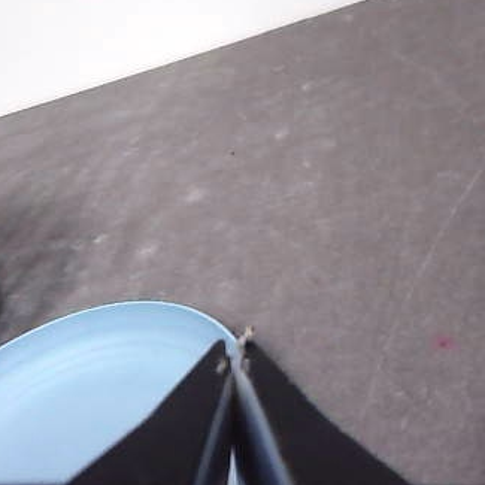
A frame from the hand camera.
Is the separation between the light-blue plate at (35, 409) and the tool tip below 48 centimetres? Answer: Yes
